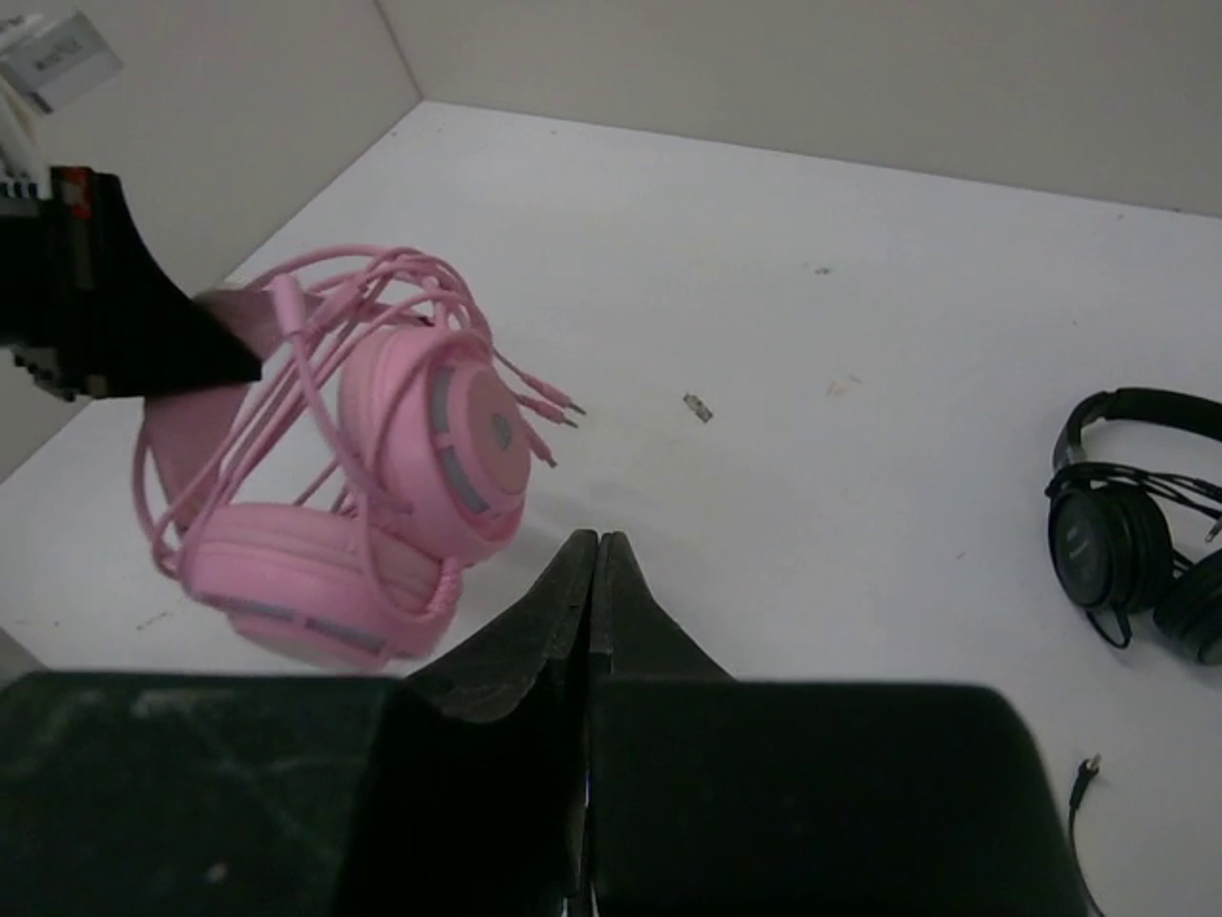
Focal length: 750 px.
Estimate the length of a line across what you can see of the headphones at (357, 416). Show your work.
Physical span ≈ 17.9 cm
Edge pixels: (236, 630), (444, 264)
Apparent span = √((444 - 236)² + (630 - 264)²) = 421 px
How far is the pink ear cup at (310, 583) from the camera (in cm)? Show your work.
Physical span ≈ 10.2 cm
Edge pixels: (189, 551), (449, 621)
Apparent span = √((449 - 189)² + (621 - 551)²) = 269 px
Depth = focal length × physical span / apparent span = 750 × 10.2 / 269 = 28.4 cm
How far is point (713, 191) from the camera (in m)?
0.700
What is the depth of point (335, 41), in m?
0.814
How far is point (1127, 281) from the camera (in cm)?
54.4
